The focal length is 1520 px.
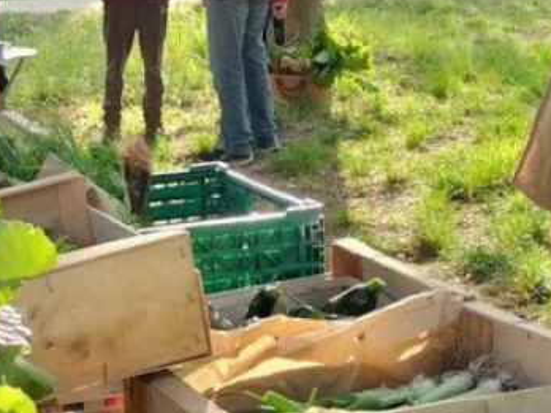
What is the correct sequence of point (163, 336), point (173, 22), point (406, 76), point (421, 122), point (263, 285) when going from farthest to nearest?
1. point (173, 22)
2. point (406, 76)
3. point (421, 122)
4. point (263, 285)
5. point (163, 336)

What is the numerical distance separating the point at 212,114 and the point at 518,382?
6991mm

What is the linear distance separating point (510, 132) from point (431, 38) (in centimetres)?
386

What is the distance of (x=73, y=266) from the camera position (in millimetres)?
3061

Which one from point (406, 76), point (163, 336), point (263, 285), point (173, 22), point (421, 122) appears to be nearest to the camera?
point (163, 336)

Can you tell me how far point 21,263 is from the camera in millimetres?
1915

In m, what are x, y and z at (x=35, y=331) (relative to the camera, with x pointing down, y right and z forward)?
(0.25, -0.48, 3.02)

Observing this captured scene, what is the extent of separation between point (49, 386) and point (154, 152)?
657cm

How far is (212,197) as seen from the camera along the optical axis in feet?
16.0

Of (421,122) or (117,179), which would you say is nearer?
(117,179)

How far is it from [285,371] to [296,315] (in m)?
0.50

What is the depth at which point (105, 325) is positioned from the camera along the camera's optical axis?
308 centimetres

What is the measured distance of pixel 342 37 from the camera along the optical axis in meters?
10.8

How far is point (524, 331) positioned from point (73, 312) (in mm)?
974

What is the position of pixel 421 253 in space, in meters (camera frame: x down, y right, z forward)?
(0.22, 0.67, 7.01)

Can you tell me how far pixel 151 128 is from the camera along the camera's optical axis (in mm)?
9213

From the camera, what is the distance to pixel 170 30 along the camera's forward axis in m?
13.6

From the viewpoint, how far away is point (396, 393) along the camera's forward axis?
10.3ft

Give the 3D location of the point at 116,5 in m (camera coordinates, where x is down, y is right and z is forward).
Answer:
(-1.16, -0.92, 8.78)

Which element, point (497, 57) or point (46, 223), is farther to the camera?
point (497, 57)

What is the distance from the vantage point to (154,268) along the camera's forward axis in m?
3.14

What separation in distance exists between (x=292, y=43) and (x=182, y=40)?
1.77 meters

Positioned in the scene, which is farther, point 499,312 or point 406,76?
point 406,76
